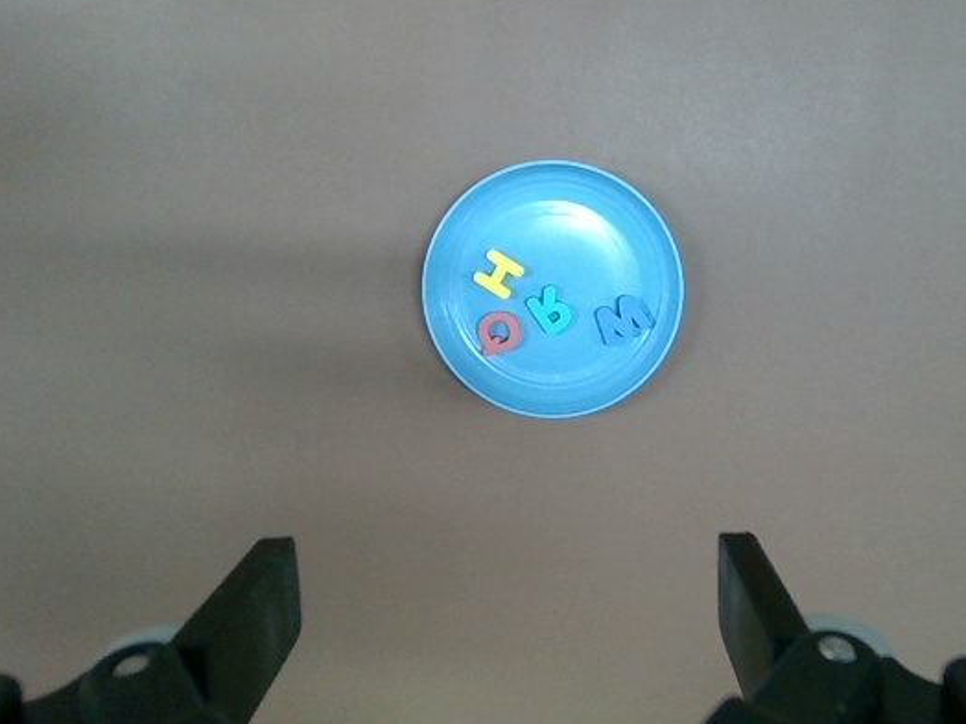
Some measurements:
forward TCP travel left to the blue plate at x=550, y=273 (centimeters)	40
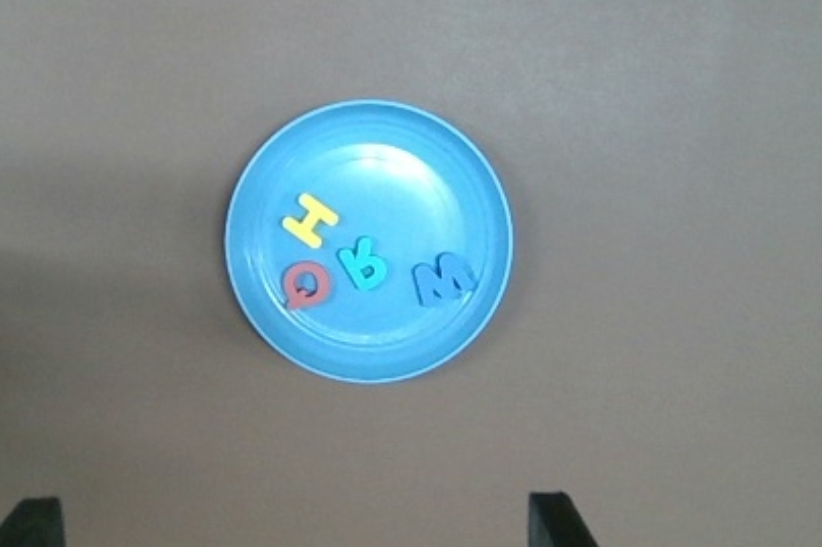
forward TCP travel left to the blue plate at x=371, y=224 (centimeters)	40
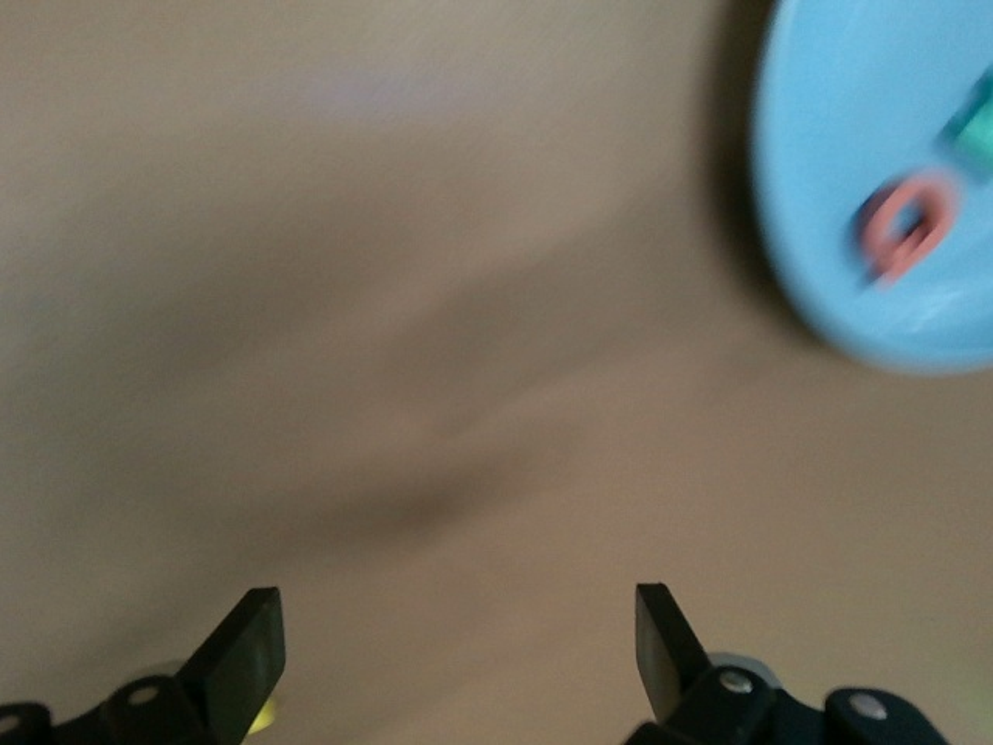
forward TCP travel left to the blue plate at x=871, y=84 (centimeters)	5
